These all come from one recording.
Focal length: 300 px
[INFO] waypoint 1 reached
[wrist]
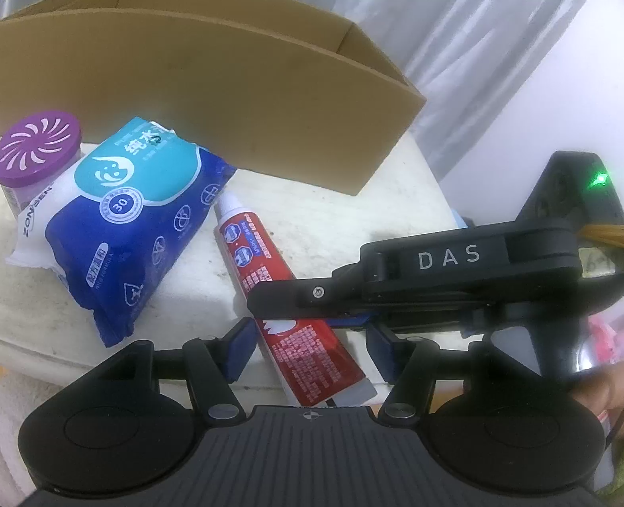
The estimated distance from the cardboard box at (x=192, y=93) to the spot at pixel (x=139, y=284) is 133 mm.
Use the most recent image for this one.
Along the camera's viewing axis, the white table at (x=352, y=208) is 265 mm out.
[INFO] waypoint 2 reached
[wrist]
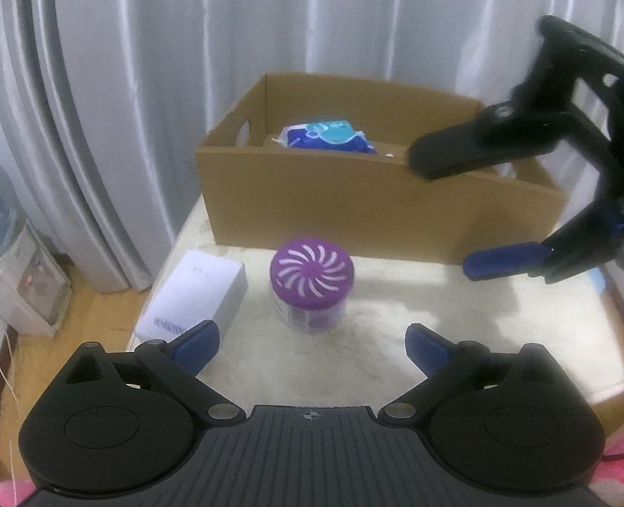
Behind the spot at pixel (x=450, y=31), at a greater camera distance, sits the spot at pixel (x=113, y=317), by 428 mm.
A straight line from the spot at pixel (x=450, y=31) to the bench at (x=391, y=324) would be 458 mm long.
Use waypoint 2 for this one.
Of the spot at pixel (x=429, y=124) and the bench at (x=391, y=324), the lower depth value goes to the bench at (x=391, y=324).
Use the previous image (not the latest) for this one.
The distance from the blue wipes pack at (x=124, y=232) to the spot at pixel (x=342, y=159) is 181 mm.
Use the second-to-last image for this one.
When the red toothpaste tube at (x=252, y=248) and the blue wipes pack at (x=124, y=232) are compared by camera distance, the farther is the red toothpaste tube.
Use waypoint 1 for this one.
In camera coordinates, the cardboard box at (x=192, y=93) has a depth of 171 mm.
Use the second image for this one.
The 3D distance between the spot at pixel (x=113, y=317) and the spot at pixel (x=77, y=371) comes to 902 mm.
